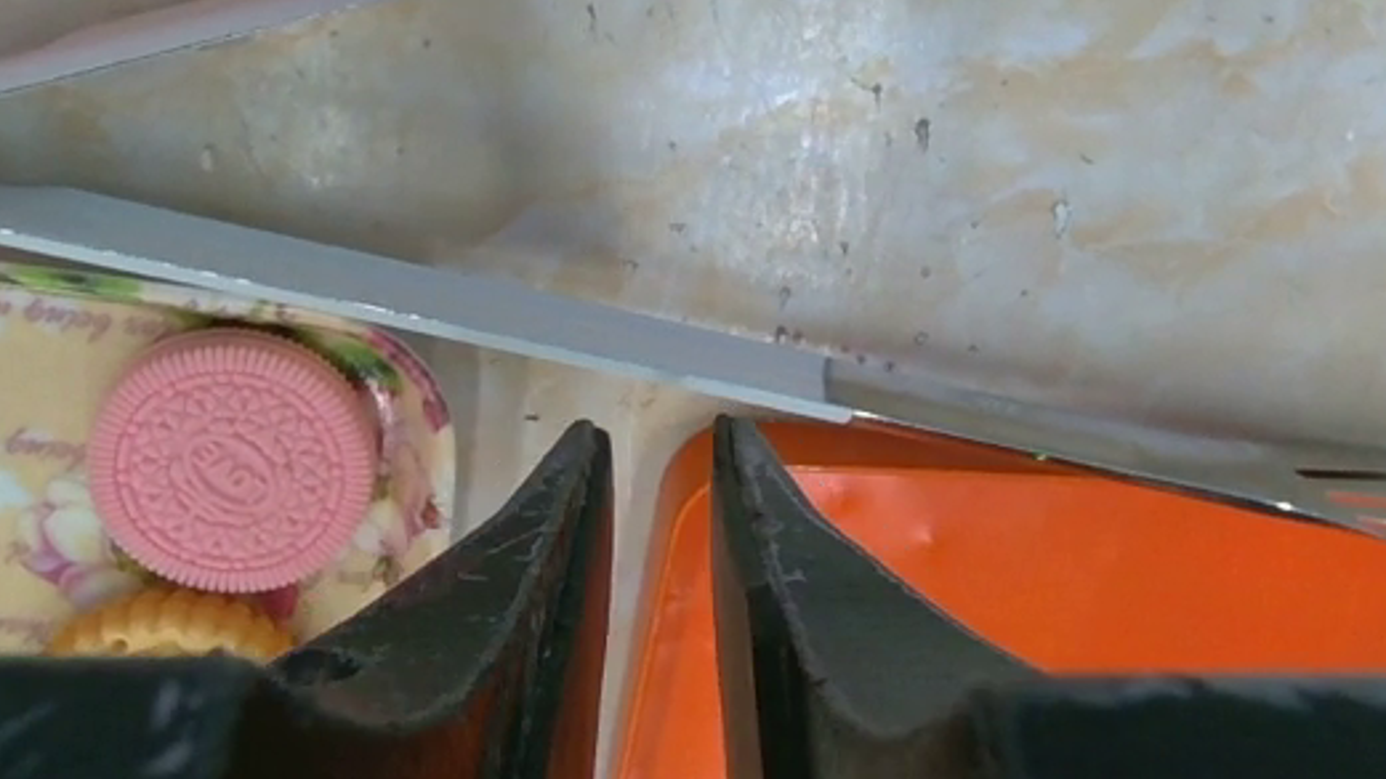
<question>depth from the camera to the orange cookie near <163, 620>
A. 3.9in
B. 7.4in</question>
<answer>B.</answer>
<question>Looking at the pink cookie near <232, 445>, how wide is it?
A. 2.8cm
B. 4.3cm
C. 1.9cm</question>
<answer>B.</answer>
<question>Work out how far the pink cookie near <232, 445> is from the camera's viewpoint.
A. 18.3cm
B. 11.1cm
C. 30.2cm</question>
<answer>A.</answer>
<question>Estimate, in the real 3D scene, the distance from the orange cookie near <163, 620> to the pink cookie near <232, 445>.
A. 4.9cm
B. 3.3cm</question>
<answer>B.</answer>
